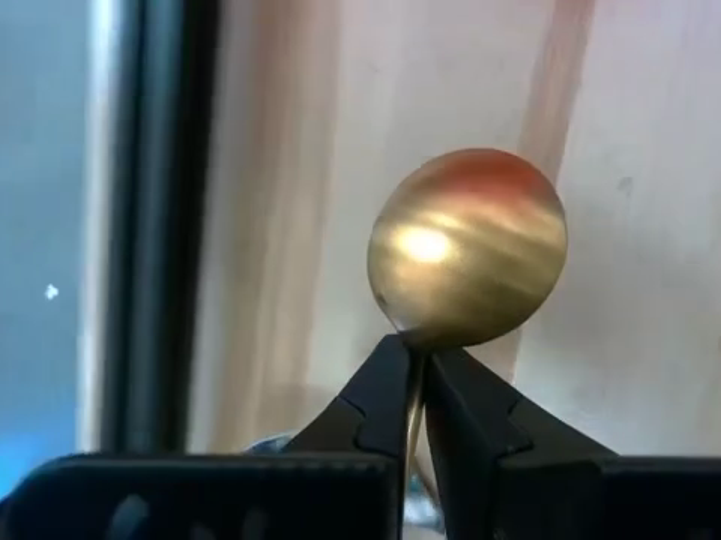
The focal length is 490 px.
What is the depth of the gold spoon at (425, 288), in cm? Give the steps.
Actual size: about 3.2 cm
Endpoints: (368, 245), (492, 339)
Size in pixels = sqrt((492 - 368)^2 + (339 - 245)^2) = 156 px
Distance from the camera = focal length * actual size / size in pixels = 490 * 3.2 / 156 = 10.1 cm
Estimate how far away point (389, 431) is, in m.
0.064
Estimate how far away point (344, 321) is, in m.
0.143
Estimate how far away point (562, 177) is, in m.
0.120
